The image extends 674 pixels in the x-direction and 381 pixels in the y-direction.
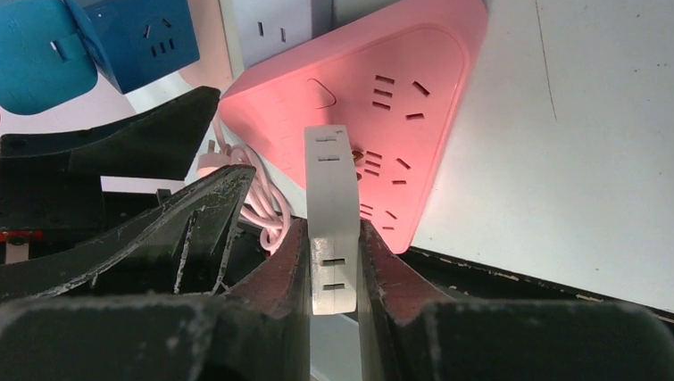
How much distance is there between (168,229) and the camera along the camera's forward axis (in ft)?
0.62

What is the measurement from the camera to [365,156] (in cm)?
17.9

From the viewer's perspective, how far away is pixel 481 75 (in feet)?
0.51

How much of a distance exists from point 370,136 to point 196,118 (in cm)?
12.4

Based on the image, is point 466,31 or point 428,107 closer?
point 466,31

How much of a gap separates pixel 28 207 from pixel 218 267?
105 millimetres

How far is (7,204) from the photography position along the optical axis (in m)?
0.20

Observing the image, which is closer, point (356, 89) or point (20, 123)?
point (356, 89)

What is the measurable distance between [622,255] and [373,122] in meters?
0.12

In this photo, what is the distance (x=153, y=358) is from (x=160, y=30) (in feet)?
0.82

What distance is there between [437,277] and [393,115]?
162mm

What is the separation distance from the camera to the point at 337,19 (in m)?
0.19

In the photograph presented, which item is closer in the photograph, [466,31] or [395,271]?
[395,271]

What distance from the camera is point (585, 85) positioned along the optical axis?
0.425ft

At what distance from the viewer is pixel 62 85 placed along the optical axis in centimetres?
23.6

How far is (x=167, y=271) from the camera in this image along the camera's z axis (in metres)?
0.21

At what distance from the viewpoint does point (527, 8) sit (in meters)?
0.13

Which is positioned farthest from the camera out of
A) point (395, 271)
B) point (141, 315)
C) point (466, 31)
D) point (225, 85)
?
point (225, 85)

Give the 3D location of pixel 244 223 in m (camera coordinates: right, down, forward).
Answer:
(-0.133, 0.047, 0.554)

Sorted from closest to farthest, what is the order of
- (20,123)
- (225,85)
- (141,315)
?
(141,315) → (225,85) → (20,123)

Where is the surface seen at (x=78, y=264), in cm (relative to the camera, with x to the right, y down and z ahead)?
(-11.7, 3.3, 17.3)

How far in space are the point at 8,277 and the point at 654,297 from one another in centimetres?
27.5

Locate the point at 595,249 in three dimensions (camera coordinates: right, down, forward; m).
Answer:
(0.114, 0.026, 0.167)
